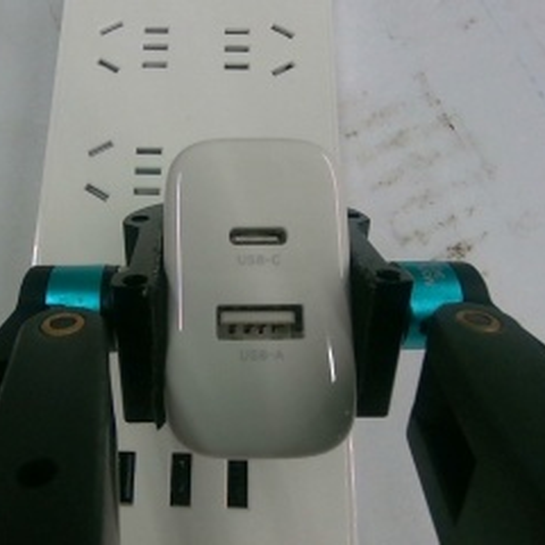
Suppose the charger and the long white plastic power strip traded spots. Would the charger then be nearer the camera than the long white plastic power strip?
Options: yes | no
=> no
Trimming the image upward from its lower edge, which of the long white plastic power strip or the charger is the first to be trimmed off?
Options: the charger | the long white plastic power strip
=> the charger
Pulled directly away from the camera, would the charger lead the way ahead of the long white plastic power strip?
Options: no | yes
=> no
